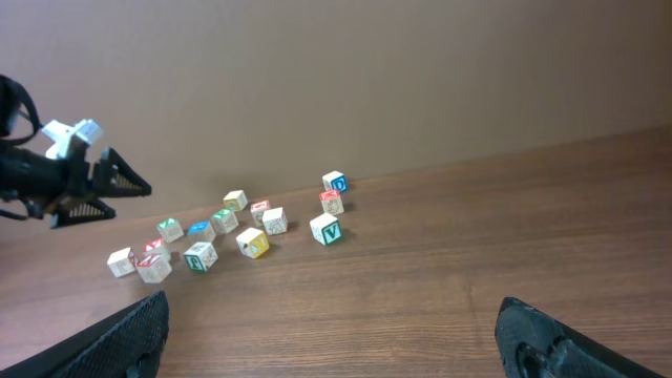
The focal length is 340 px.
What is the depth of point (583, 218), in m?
0.369
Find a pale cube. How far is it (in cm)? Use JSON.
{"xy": [202, 256], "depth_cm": 46.8}
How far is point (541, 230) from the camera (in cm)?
36.9
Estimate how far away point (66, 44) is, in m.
0.568
